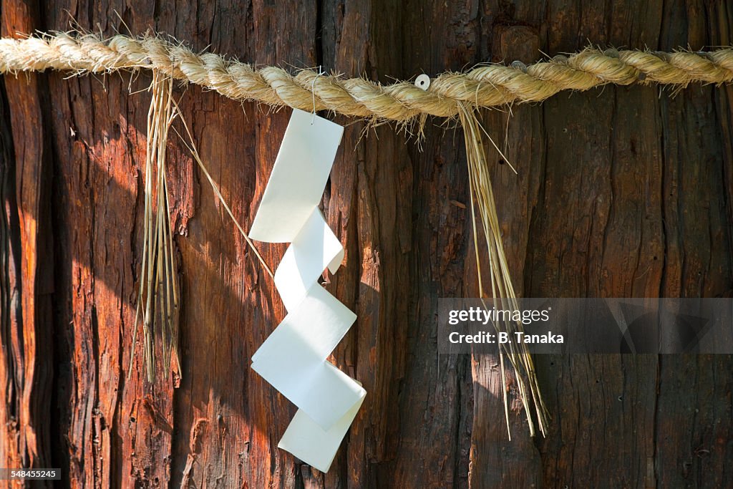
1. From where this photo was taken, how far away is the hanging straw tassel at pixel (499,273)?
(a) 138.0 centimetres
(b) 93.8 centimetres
(b) 93.8 centimetres
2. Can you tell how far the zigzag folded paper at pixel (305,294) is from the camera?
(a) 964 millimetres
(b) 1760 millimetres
(a) 964 millimetres
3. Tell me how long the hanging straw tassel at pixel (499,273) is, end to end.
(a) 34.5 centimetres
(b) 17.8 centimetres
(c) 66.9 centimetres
(a) 34.5 centimetres
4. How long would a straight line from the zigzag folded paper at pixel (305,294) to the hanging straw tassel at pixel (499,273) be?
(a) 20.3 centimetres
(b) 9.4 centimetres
(a) 20.3 centimetres
